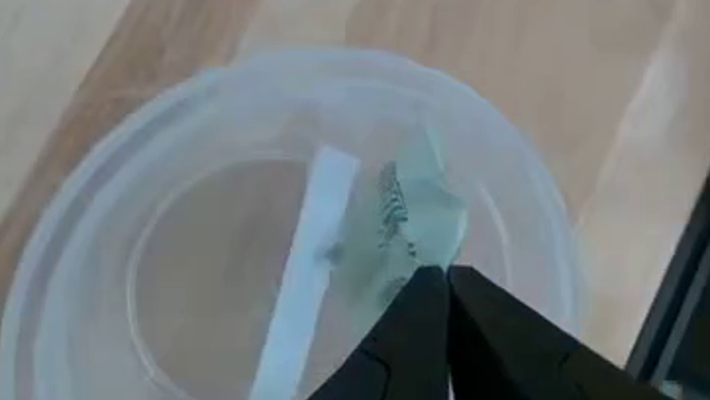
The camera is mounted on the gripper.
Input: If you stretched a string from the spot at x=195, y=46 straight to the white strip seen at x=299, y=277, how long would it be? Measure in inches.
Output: 2.6
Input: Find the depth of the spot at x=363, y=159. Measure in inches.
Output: 6.9
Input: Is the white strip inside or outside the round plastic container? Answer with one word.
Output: Inside
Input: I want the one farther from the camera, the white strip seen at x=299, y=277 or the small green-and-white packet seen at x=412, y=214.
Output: white strip
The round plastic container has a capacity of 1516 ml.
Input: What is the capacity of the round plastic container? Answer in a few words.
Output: 1516 ml
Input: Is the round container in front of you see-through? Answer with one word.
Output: Yes
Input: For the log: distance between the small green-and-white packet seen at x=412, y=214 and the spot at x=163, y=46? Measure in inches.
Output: 3.0
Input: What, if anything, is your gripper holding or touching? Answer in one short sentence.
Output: The tips of my gripper are at a crumpled pale green piece with dark markings.
